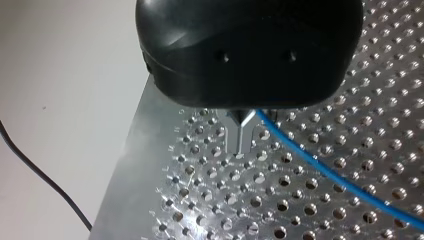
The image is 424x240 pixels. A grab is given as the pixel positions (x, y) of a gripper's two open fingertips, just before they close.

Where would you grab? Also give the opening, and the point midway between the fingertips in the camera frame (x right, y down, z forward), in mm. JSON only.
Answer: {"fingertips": [[326, 195], [342, 162]], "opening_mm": 30, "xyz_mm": [92, 38, 235]}

